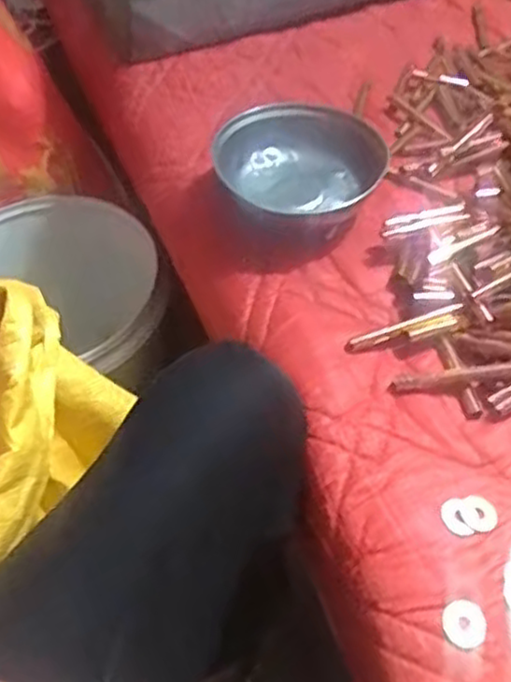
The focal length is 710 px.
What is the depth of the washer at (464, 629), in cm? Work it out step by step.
Edges: (464, 599), (464, 651)
Physical span ≈ 2.8 cm
Span in pixels = 651 - 599 = 52 px
Depth = focal length · physical span / span in pixels = 710 · 2.8 / 52 = 38.2 cm
